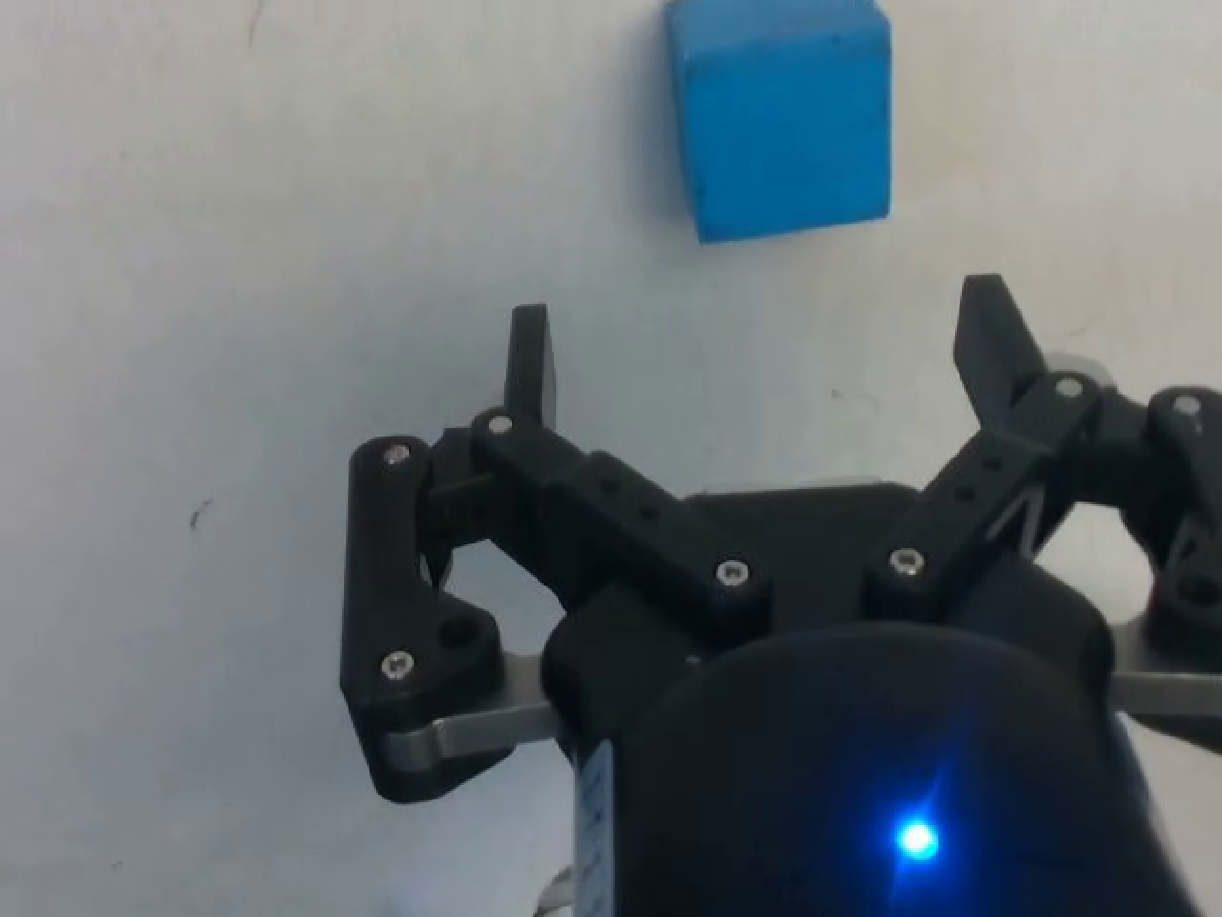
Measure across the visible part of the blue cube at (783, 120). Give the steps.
Real size ≈ 5.0 cm
Opposite edges: (680, 120), (888, 120)
Size in pixels = 888 - 680 = 208 px
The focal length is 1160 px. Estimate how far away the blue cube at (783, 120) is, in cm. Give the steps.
Depth = focal length · real size / size in pixels = 1160 · 5.0 / 208 = 27.9 cm
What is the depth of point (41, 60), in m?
0.317
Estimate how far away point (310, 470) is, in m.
0.401
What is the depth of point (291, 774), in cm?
49.5
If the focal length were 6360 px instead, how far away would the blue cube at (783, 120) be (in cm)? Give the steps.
Depth = focal length · real size / size in pixels = 6360 · 5.0 / 208 = 152.9 cm
